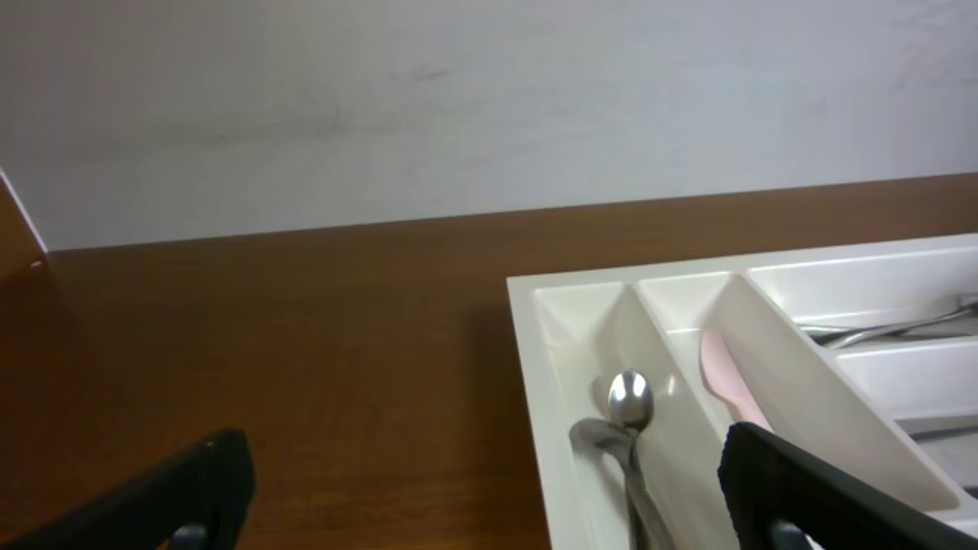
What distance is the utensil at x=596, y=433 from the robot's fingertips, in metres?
0.230 m.
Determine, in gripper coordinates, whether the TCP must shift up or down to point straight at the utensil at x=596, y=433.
Down.
